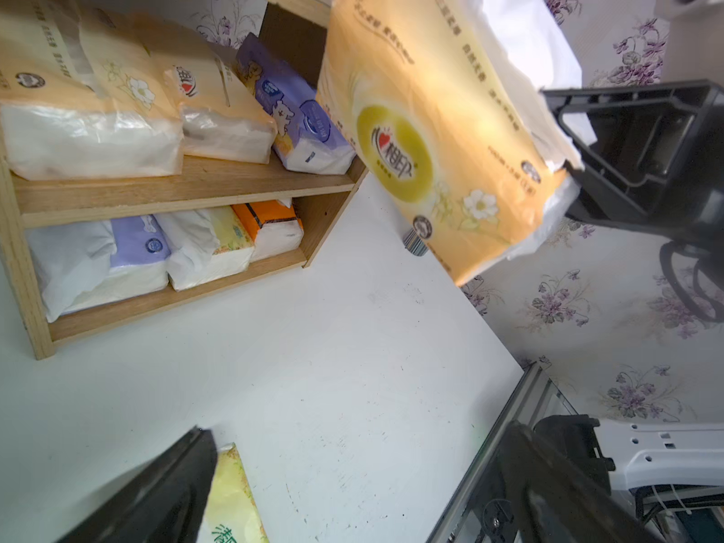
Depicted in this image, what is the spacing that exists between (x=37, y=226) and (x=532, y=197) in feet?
0.883

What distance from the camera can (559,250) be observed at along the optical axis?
66.6 centimetres

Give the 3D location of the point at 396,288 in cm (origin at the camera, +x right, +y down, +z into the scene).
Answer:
(6.7, 3.1, 61.0)

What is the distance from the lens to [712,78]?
163 mm

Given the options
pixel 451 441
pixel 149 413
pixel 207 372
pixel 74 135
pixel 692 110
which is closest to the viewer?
pixel 692 110

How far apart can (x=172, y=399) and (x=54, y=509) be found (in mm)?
100

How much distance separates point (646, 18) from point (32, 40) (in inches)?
32.07

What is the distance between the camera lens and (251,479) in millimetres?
307

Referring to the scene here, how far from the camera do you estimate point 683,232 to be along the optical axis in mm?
152

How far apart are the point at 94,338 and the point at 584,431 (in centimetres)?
59.0

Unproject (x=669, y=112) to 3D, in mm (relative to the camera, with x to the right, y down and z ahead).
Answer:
(152, -74, 150)

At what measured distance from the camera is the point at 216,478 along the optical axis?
24.8 centimetres

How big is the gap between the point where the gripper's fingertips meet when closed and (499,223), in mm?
88

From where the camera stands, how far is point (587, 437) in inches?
15.84

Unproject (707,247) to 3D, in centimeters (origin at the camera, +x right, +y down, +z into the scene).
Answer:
(17.1, -1.1, 15.1)

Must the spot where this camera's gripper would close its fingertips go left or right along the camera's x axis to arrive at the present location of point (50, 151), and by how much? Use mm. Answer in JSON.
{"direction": "left", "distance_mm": 183}

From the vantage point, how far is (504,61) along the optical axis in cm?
12.8

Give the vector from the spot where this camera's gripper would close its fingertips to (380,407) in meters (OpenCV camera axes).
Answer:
(0.027, 0.131, 0.340)

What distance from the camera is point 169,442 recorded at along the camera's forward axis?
29.0 cm

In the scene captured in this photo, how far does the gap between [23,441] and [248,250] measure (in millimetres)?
242

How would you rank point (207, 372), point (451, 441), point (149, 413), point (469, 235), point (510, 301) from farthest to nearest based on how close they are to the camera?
point (510, 301)
point (451, 441)
point (207, 372)
point (149, 413)
point (469, 235)

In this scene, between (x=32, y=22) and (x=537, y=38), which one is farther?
(x=32, y=22)

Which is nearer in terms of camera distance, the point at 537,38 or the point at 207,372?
the point at 537,38

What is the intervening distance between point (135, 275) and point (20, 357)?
0.108 meters

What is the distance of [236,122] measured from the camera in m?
0.262

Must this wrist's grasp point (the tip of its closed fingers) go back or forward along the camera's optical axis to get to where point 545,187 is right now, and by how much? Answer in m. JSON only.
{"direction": "forward", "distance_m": 0.029}

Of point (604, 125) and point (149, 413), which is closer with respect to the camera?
point (604, 125)
